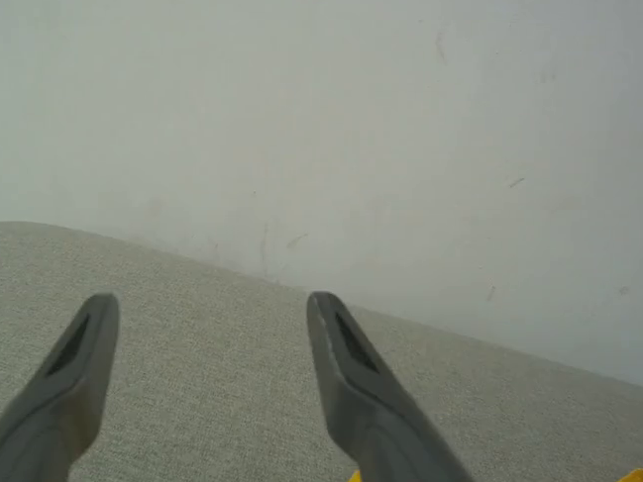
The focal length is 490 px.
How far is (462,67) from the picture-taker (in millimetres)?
502

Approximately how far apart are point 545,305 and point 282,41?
0.413 meters

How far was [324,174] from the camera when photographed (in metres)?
0.554

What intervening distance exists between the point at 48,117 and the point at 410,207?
1.442 feet

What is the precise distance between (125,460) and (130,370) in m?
0.067

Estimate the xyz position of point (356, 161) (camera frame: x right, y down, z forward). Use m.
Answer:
(0.036, -0.086, 0.547)

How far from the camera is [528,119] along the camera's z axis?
519mm

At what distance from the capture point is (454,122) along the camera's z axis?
52.4 cm

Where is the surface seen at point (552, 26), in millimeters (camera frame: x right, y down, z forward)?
(208, -197, 482)

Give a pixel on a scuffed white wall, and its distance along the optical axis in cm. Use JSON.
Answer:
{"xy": [292, 42], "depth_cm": 49.8}

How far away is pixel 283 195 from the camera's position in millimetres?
568

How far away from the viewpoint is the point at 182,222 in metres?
0.590

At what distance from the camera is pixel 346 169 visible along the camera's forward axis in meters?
0.551

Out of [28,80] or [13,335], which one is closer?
[13,335]

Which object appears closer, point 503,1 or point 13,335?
point 13,335

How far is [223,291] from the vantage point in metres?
0.409

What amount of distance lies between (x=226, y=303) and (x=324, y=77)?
26.3 centimetres

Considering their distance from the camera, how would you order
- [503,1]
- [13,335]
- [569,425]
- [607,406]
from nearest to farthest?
1. [13,335]
2. [569,425]
3. [607,406]
4. [503,1]
